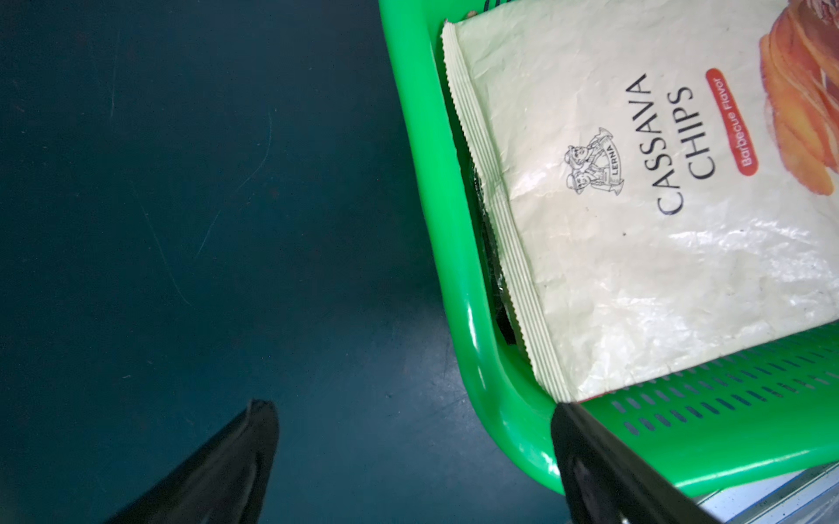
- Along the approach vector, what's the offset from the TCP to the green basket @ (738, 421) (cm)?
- 1.7 centimetres
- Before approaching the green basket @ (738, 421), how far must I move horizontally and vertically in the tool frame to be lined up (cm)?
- 13.5 centimetres right; 2.5 centimetres down
